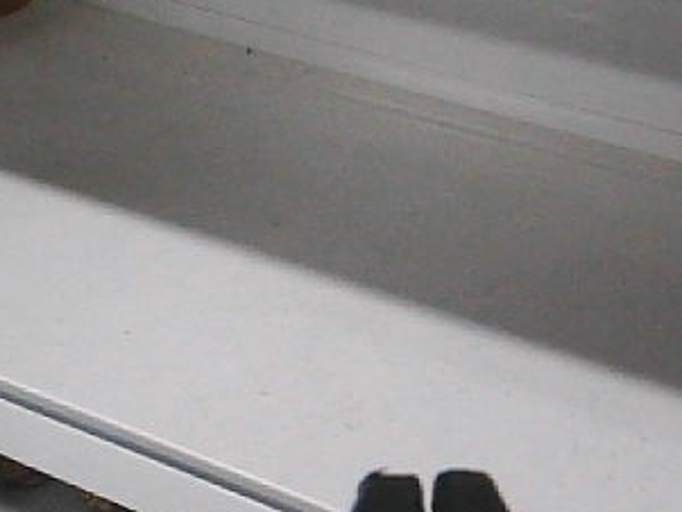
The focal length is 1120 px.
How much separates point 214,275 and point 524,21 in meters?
0.25

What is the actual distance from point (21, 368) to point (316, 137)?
9.69 inches

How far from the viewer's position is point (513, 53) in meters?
0.69

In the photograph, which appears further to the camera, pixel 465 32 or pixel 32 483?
pixel 32 483

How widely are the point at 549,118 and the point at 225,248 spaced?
0.755 ft

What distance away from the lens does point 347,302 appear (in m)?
0.57

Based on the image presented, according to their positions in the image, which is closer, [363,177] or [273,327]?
[273,327]

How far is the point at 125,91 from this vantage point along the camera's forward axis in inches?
29.08

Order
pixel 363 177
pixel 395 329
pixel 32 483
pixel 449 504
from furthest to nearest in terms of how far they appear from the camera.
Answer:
1. pixel 32 483
2. pixel 363 177
3. pixel 395 329
4. pixel 449 504

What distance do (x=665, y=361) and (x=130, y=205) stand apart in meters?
0.30

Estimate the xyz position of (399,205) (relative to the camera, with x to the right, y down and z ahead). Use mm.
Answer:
(34, -29, 637)

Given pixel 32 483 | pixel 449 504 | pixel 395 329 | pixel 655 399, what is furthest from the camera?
pixel 32 483

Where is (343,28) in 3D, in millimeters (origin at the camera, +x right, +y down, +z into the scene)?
(3, -151, 747)

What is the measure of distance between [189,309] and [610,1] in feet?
0.98

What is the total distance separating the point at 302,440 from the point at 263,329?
77 mm

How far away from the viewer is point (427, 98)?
0.73 meters

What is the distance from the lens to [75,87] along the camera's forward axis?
29.26 inches

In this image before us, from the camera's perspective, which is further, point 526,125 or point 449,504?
point 526,125

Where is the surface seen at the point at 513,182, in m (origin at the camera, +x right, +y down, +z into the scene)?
(0.102, -0.043, 0.654)

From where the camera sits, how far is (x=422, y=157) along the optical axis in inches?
26.67

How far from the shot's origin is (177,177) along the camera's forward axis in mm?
661

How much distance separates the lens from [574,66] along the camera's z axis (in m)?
0.68

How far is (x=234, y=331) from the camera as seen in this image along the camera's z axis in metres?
0.55
